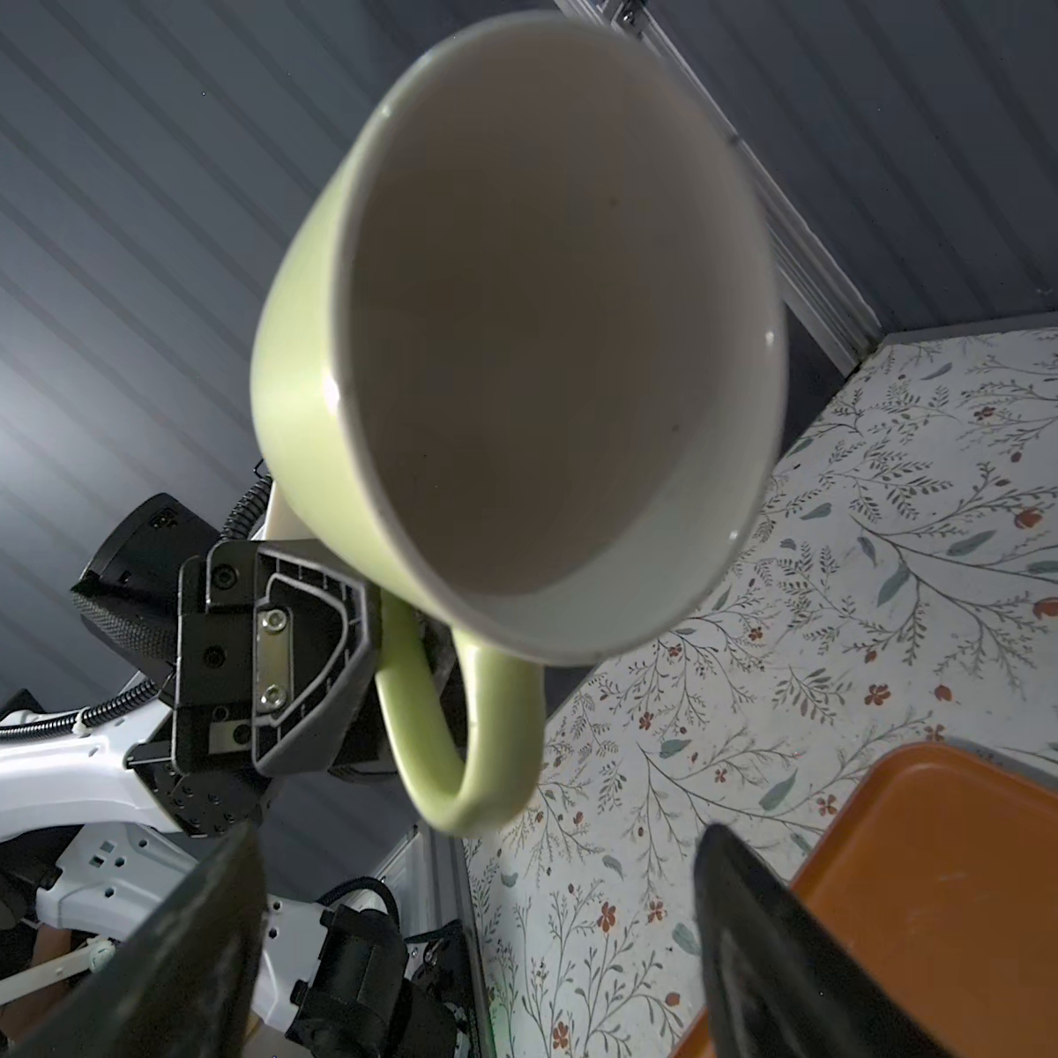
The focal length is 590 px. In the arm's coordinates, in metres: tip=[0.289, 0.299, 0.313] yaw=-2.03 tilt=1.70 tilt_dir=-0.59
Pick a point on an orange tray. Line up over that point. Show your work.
Orange tray: pixel (1042, 931)
Where the gripper would land: (473, 854)
Gap right in the picture ≈ 0.068 m
Gap up in the picture ≈ 0.125 m, ignoring height (the point only appears below the landing spot because of the viewpoint)
Picture right, in the arm's axes = (cos(yaw), sin(yaw)) = (cos(-2.03), sin(-2.03)) = (-0.443, -0.896)
Picture up, in the arm's axes = (-sin(yaw), cos(yaw)) = (0.896, -0.443)
Move = gap right * picture right + gap up * picture up = 0.068 * (-0.443, -0.896) + 0.125 * (0.896, -0.443) = (0.082, -0.116) m
Goal = tip + move = (0.289, 0.299) + (0.082, -0.116) = (0.371, 0.183) m
Length of the move = sqrt(0.082^2 + (-0.116)^2) = 0.142 m
Lined up before the move (within 0.02 m)? 0.142 >= 0.02, so no
